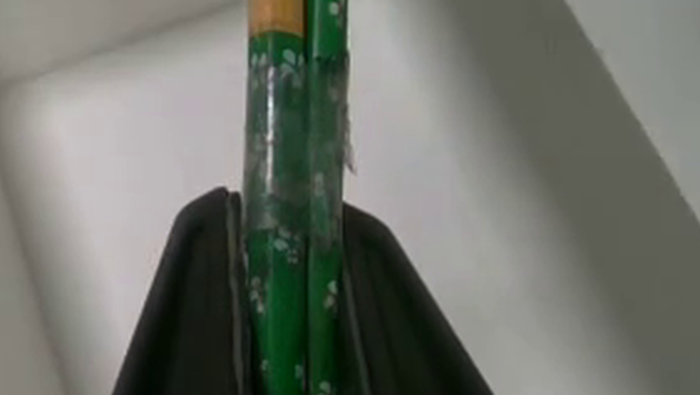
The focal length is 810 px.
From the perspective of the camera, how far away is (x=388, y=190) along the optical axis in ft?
1.201

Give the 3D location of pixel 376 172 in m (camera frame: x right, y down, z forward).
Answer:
(0.010, -0.011, 0.369)

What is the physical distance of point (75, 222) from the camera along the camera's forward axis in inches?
14.49

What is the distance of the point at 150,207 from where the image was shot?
0.371 meters

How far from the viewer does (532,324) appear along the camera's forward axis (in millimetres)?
345

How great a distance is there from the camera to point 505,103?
0.384 metres

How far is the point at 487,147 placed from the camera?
1.228 ft

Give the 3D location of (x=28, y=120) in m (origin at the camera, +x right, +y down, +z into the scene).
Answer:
(-0.159, -0.039, 0.383)

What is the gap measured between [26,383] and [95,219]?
0.102m

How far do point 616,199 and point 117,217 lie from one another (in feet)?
0.725

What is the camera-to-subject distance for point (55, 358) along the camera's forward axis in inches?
13.51

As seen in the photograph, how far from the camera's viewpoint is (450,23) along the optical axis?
1.311ft

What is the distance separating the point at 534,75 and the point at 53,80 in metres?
0.230

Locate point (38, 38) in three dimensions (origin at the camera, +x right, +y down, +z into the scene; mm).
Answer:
(-146, -75, 365)

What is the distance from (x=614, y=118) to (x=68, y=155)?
251 millimetres

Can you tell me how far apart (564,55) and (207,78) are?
0.167 meters

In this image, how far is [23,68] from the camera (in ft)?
1.240
